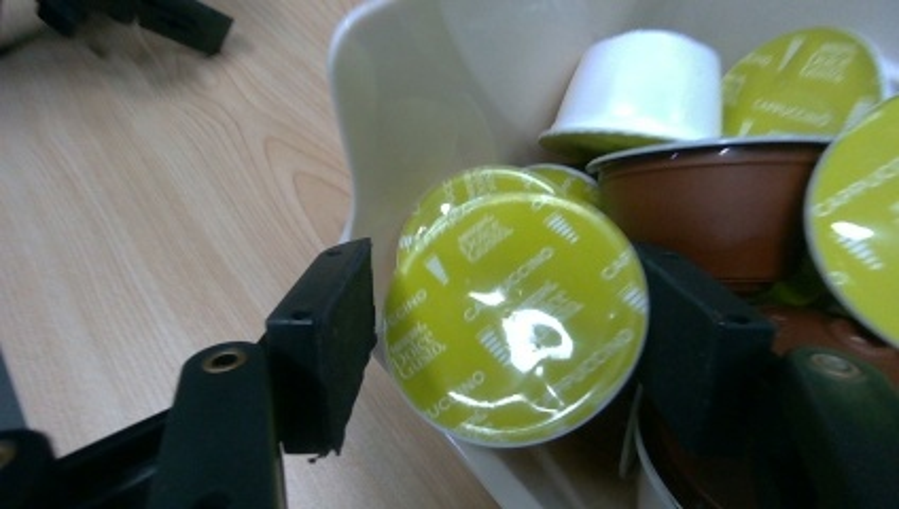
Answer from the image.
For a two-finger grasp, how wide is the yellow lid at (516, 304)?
Just about 0.050 m.
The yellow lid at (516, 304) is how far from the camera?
The camera is 0.085 m from the yellow lid at (516, 304).
